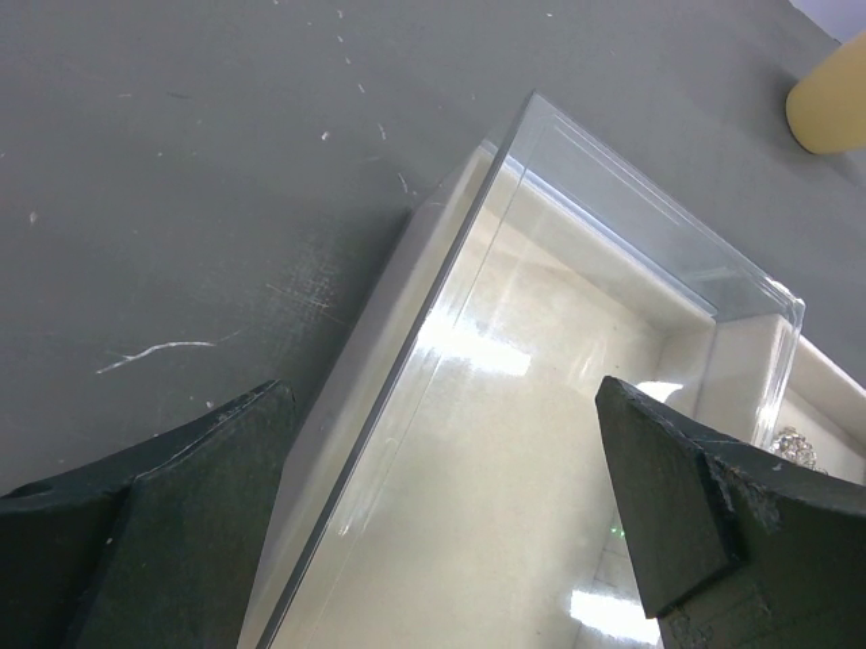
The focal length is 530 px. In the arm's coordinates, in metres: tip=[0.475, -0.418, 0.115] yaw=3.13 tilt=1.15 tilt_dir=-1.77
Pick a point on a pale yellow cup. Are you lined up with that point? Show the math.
Pale yellow cup: pixel (826, 107)
Spot straight below the gripper: (366, 415)
Gap right in the picture ≈ 0.325 m
Gap up in the picture ≈ 0.229 m
Picture right, in the arm's axes = (cos(yaw), sin(yaw)) = (cos(3.13), sin(3.13)) = (-1.000, 0.012)
Picture up, in the arm's axes = (-sin(yaw), cos(yaw)) = (-0.012, -1.000)
Move = gap right · picture right + gap up · picture up = 0.325 · (-1.000, 0.012) + 0.229 · (-0.012, -1.000) = (-0.328, -0.225) m
Target = tip + move = (0.475, -0.418) + (-0.328, -0.225) = (0.147, -0.643) m
Length of the move = √((-0.328)² + (-0.225)²) = 0.398 m
Lined up (within 0.02 m)? 0.398 ≥ 0.02, so no
